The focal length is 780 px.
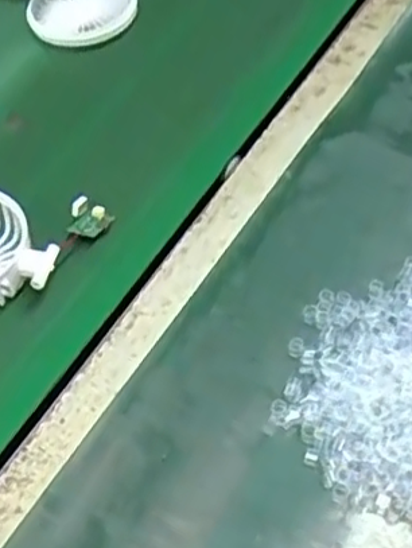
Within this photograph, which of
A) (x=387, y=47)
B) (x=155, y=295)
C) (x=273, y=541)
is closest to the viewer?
(x=273, y=541)

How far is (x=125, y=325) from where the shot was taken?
45.6 cm

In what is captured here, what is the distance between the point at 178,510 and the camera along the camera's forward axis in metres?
0.376

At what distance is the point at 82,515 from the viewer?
0.373 metres

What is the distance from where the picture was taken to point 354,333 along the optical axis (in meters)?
0.434

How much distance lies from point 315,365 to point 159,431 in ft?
0.307

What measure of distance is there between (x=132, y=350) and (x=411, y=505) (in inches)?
6.79

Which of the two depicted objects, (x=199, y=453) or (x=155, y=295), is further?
(x=155, y=295)

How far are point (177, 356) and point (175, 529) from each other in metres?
0.100

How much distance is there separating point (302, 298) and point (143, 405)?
0.116 metres

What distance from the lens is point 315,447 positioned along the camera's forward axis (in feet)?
1.288

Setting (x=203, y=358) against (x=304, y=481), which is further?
(x=203, y=358)

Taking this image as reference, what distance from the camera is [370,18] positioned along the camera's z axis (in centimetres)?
63.9

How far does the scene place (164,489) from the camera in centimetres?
38.2

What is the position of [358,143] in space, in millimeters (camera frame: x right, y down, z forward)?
(101, -84, 534)

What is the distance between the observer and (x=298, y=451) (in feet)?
1.295

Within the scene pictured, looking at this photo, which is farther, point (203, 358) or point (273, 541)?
point (203, 358)

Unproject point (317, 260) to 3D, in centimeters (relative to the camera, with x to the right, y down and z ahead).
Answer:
(6.6, -0.7, 47.4)

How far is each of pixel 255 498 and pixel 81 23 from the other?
0.427m

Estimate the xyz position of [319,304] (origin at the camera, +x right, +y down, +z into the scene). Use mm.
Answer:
(65, 18, 449)

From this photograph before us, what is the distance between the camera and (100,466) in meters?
0.392

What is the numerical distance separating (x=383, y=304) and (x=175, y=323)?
118 mm

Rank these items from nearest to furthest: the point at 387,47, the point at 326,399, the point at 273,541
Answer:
the point at 273,541 < the point at 326,399 < the point at 387,47
